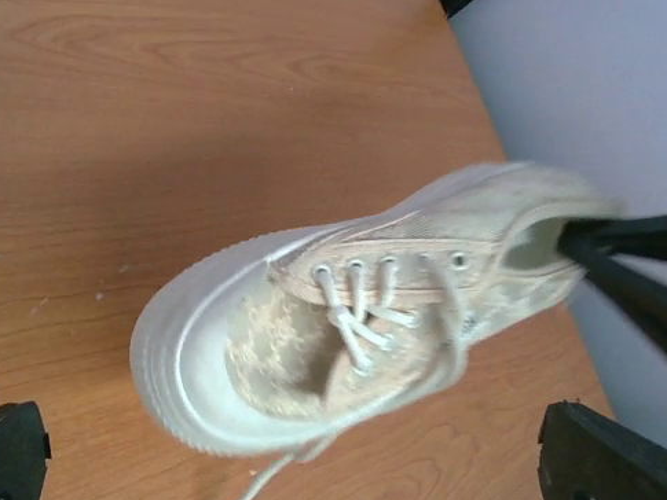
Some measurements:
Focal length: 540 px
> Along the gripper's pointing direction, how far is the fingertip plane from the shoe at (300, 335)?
10.7 cm or so.
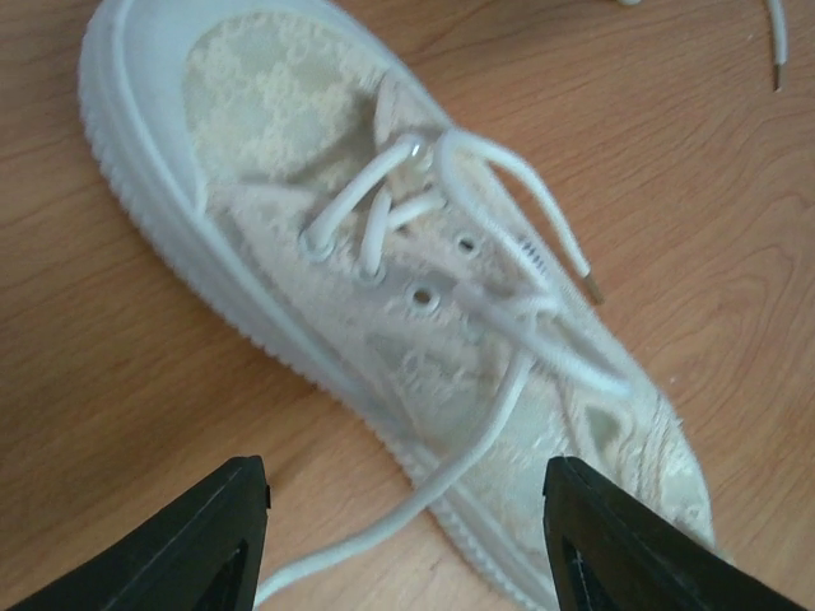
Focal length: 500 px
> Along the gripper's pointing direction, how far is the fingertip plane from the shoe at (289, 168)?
7.9 cm or so.
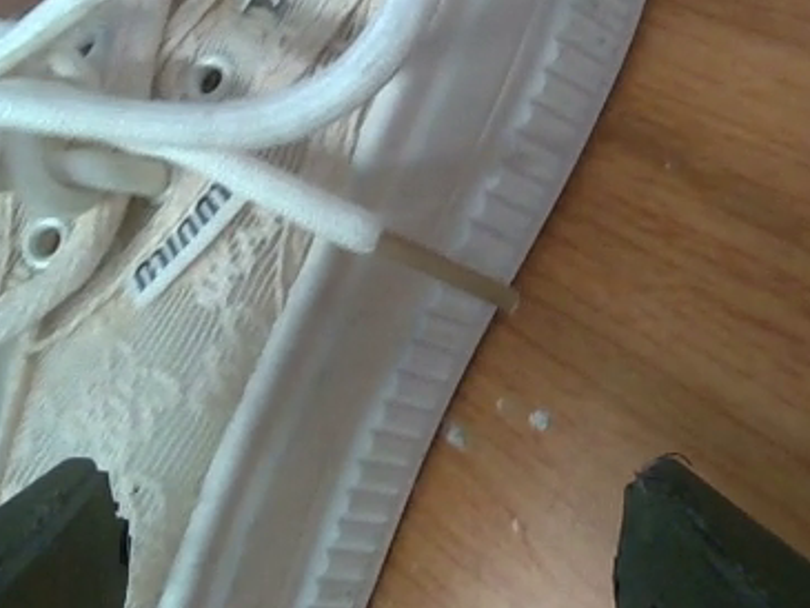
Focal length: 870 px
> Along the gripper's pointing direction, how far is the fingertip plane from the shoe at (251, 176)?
2.7 cm or so.
